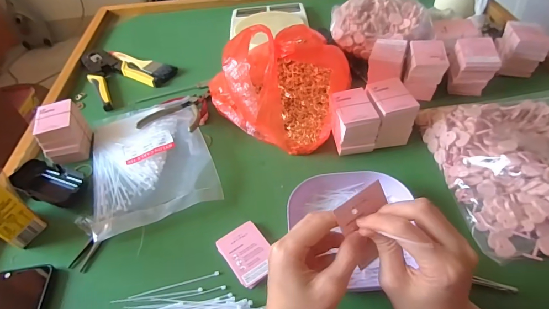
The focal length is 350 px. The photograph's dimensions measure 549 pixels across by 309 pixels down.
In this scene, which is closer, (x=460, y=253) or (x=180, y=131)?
(x=460, y=253)

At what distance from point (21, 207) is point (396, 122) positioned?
18.65 inches

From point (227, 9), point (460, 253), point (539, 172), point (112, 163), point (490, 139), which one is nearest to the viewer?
point (460, 253)

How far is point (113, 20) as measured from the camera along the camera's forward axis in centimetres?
82.9

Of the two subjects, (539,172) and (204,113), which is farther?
(204,113)

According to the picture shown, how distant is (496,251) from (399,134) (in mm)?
181

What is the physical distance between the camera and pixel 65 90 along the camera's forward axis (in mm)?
639

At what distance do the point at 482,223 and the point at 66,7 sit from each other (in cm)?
238.0

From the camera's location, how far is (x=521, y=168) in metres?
0.391

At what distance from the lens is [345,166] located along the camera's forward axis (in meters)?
0.481

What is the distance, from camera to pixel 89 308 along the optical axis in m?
0.377

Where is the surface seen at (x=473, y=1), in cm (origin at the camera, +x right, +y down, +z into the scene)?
(36.6, -28.2, 64.0)

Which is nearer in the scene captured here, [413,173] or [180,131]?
[413,173]

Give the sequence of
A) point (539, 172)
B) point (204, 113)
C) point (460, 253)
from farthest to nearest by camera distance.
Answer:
1. point (204, 113)
2. point (539, 172)
3. point (460, 253)

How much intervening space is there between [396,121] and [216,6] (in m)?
0.581

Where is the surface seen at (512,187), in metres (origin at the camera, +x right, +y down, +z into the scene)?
(0.266, 0.037, 0.389)

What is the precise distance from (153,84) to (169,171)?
0.751ft

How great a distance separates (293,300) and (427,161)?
0.979 ft

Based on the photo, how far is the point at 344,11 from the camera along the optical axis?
60.3 cm

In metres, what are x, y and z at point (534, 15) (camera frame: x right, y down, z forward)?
(0.830, -0.443, 1.111)

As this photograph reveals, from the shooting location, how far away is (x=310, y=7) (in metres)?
0.798

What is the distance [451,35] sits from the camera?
0.554m

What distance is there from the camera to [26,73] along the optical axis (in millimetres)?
2028
